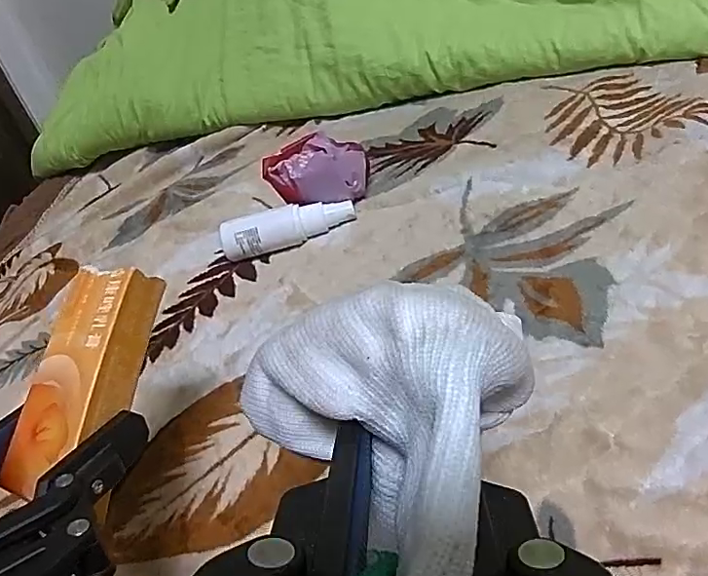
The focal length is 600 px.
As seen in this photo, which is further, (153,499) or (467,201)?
(467,201)

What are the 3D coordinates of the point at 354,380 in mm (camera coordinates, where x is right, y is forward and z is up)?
(0, 120, -19)

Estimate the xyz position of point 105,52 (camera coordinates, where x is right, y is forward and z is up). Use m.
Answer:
(-0.341, 0.718, 0.317)

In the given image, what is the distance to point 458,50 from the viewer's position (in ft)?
1.710

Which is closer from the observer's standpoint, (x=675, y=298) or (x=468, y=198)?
(x=675, y=298)

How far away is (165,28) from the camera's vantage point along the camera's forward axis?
666 mm

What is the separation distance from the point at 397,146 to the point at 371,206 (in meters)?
0.094

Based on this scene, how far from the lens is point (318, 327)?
0.126 m

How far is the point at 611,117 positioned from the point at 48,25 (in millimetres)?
1198

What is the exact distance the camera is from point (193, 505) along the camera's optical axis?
27.1 cm

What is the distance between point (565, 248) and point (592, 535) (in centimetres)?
17.3

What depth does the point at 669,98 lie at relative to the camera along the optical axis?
15.29 inches

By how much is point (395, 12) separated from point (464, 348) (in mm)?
531

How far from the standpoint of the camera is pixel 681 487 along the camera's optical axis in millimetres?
187

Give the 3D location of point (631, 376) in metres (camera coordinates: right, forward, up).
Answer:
(0.118, 0.235, -0.038)

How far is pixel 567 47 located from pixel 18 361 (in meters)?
0.554

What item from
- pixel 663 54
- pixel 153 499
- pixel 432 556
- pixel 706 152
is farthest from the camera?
pixel 663 54

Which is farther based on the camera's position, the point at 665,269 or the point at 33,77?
the point at 33,77

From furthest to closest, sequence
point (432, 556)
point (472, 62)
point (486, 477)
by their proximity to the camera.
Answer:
point (472, 62) > point (486, 477) > point (432, 556)

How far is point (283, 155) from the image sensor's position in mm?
419

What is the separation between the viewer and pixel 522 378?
120 mm

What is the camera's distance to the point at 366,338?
120mm

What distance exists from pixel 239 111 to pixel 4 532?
0.552 m
